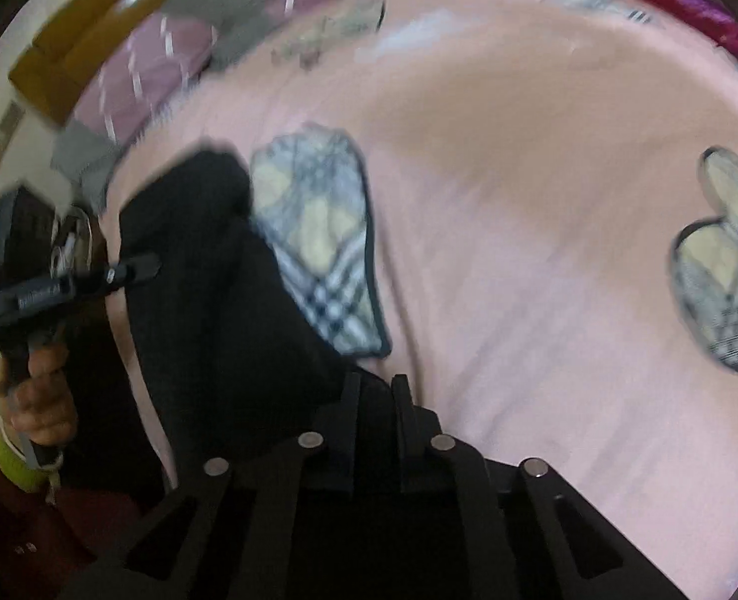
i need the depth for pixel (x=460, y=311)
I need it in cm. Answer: 13.9 centimeters
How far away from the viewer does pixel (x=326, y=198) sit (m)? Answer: 0.191 meters
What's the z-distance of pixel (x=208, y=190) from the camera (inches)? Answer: 8.0 inches
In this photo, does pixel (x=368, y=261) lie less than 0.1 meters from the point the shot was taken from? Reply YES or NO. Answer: NO
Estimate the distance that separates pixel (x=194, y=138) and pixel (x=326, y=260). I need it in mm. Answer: 317 millimeters
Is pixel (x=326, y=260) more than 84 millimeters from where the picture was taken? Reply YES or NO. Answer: YES
